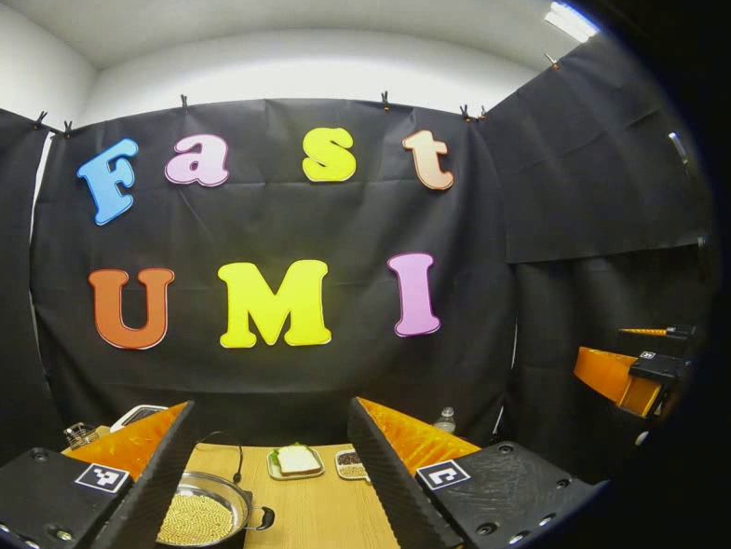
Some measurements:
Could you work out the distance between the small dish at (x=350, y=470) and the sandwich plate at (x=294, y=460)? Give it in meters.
0.148 meters

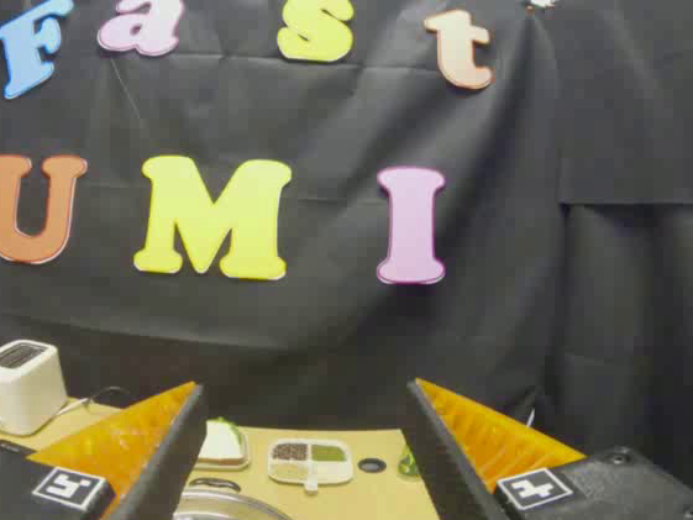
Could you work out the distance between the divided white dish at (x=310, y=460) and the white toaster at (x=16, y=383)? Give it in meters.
0.574 meters

